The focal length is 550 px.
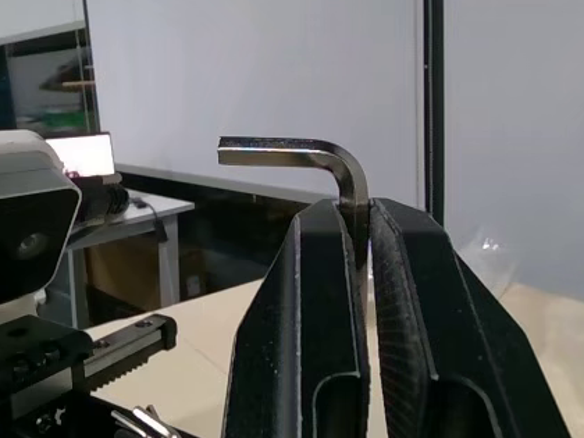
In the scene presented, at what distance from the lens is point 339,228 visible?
80 mm

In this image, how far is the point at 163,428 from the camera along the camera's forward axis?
13.4 centimetres

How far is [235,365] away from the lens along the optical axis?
0.064 metres

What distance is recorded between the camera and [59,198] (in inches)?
5.56

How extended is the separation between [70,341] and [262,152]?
0.310 feet

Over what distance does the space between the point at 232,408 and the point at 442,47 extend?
0.952 meters

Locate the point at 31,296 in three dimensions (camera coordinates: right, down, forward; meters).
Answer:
(-0.078, 0.023, 0.162)

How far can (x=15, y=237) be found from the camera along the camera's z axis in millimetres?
135

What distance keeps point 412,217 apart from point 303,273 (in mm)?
24

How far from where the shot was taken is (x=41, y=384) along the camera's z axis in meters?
0.142

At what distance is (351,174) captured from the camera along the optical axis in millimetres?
97

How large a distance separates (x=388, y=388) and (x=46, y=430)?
0.106 meters

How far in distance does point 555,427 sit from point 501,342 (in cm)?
1.0

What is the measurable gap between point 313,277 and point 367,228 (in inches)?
1.18

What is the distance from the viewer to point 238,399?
0.061 metres

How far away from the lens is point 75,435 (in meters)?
0.150

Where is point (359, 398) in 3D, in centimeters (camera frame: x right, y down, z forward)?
(0.7, 2.0, 6.1)

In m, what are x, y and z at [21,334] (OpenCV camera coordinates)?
(-0.076, 0.033, 0.154)
